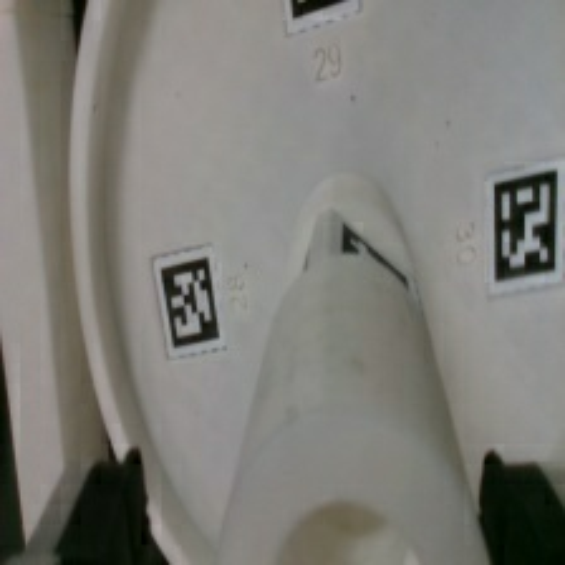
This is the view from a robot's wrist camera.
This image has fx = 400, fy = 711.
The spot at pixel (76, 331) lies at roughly sixteen centimetres from the camera.
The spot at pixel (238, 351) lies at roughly sixteen centimetres from the camera.
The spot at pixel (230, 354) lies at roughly sixteen centimetres from the camera.
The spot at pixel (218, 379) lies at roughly seventeen centimetres from the camera.
